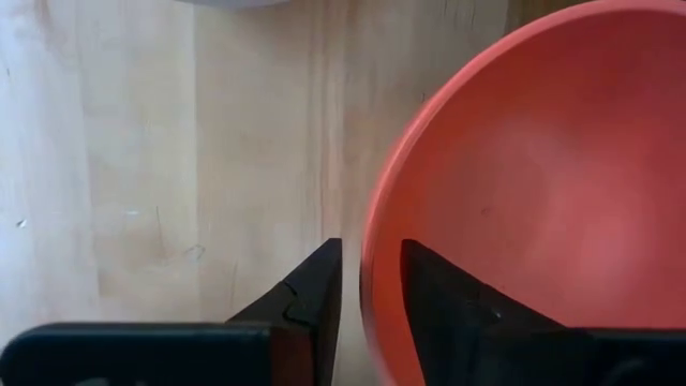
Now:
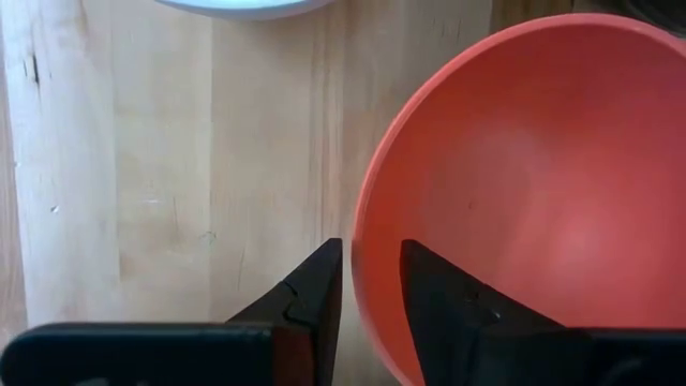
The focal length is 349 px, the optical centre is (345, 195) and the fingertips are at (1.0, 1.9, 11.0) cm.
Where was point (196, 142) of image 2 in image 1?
[180, 147]
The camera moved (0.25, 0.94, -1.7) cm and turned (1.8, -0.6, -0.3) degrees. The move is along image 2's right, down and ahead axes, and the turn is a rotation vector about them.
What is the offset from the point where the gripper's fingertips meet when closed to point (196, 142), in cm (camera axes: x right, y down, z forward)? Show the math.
Match in image 1: (180, 147)
Lens distortion: small
With the camera's turn undone = (180, 147) rotated by (-1.8, 0.6, 0.3) degrees = (185, 157)
Shift in y = 157 - 142 = 15 px
Pixels from centre = 157 - 195 = -38 px
Depth = (focal length * move down - pixels from centre * move ahead) / shift = (349 * 0.94 - (-38) * (-1.7)) / 15 = (328.06 - 64.6) / 15 = 263.46 / 15 = 17.6 cm
Right of the camera = (x - centre x) * depth / focal length = (196 - 345) * 17.6 / 349 = -7.5 cm
Down from the camera = (y - centre y) * depth / focal length = (142 - 195) * 17.6 / 349 = -2.7 cm
Offset = (right, down, depth) - fingertips = (-7.5, -2.7, 17.6) - (1.0, 1.9, 11.0) = (-8.5, -4.6, 6.6) cm
Between the fingers? no
